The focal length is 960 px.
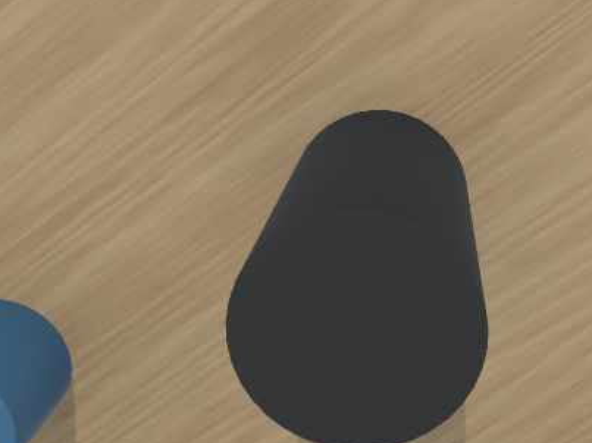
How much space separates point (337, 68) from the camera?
21.5 cm

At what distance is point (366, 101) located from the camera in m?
0.217

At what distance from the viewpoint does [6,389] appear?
0.214m

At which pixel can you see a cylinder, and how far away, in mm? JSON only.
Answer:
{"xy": [363, 289], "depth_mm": 146}

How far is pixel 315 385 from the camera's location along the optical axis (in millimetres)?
152

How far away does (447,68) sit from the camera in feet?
0.696

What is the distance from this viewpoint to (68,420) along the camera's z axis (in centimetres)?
25.1

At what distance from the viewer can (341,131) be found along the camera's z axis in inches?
7.95
